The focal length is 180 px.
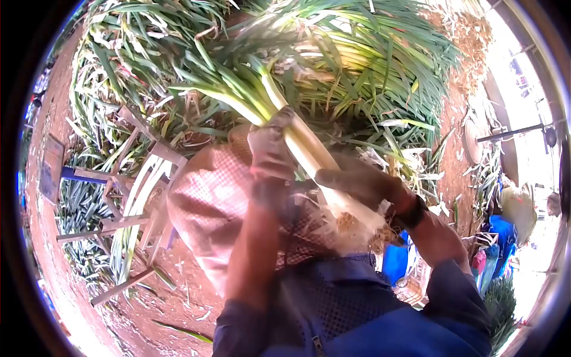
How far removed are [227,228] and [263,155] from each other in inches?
7.53

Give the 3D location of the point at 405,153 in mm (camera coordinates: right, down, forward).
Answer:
(590, -152, 861)

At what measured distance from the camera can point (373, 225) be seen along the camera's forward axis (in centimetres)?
21.8

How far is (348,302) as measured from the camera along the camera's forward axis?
0.190m

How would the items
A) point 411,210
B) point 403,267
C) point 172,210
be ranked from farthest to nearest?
1. point 403,267
2. point 172,210
3. point 411,210

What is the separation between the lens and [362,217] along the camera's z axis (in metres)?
0.227

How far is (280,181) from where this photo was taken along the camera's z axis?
0.289 m

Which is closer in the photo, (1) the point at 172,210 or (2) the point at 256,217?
(2) the point at 256,217

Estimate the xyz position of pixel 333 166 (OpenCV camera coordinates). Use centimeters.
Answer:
(5.6, -2.4, 28.3)

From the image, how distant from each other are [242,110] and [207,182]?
16.6 cm

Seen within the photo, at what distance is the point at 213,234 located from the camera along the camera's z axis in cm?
35.5

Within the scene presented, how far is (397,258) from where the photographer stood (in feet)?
2.215

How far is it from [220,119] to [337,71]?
58.1 centimetres

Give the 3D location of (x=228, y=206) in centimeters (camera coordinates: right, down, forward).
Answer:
(-14.6, 5.3, 36.3)

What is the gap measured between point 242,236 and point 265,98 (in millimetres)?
282

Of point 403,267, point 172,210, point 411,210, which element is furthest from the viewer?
point 403,267

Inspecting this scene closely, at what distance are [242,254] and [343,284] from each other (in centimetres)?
15.6

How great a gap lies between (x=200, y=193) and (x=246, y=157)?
13.5cm

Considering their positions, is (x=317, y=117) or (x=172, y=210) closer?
(x=172, y=210)

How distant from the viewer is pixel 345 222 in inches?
9.40

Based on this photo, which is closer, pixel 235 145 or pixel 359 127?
pixel 235 145

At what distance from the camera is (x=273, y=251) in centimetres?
27.3

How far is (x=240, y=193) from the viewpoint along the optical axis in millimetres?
342
